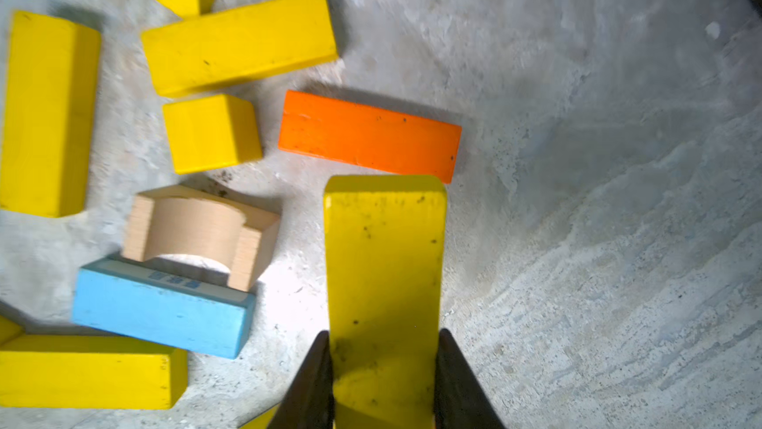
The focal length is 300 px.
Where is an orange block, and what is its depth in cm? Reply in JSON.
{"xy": [366, 136], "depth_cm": 14.9}
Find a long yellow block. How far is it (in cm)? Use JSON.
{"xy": [384, 213], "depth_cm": 7.1}
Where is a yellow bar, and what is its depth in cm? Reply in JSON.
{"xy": [252, 42], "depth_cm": 14.3}
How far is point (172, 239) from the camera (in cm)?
14.8
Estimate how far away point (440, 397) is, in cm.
7.9
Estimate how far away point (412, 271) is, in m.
0.074
